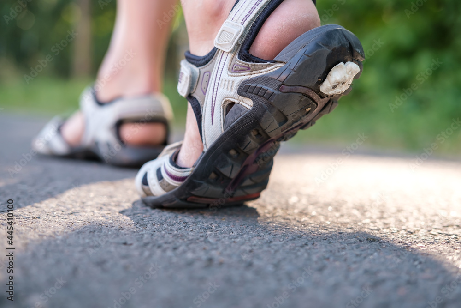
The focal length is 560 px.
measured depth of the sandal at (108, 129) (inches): 33.4
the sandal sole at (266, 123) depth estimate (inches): 21.3
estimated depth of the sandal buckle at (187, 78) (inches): 23.3
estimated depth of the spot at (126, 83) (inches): 33.6
